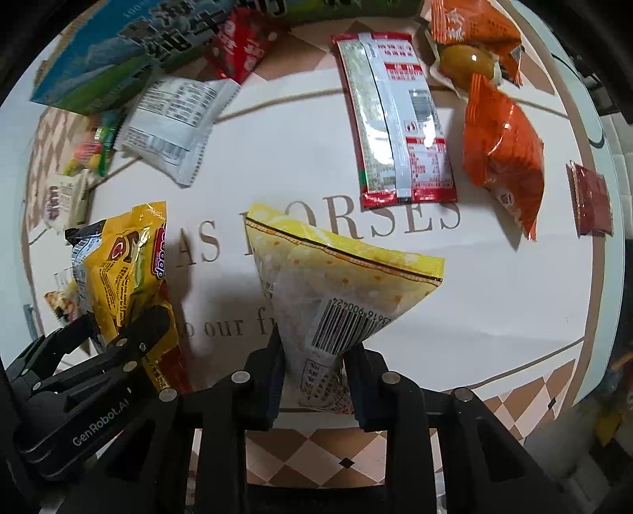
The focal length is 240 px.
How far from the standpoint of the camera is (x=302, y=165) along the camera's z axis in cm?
13.0

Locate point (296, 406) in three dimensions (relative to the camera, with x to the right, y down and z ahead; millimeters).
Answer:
(-16, 99, 153)

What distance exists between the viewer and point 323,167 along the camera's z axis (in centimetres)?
12.9

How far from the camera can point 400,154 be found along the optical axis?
119 mm

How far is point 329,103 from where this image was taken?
0.411ft

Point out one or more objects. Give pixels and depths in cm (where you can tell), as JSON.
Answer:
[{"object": "orange bag", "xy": [506, 158]}, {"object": "white packet", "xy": [174, 123], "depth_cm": 13.3}, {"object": "small dark red sachet", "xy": [590, 200]}, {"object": "red-edged packet", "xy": [396, 119], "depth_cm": 11.7}]

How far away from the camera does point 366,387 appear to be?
7.1cm

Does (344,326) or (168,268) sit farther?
(168,268)

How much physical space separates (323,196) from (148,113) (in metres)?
0.168

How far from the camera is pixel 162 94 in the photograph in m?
0.132

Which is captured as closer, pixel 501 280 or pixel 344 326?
pixel 344 326

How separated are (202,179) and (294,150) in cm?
6.1

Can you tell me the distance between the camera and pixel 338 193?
0.130 meters

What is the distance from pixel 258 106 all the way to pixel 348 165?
0.072 meters

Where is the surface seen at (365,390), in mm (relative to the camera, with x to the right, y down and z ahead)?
(15, 39, 70)

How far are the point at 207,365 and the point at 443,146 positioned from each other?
0.213 meters

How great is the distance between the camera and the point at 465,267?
0.126 m

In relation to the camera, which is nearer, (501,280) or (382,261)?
(382,261)
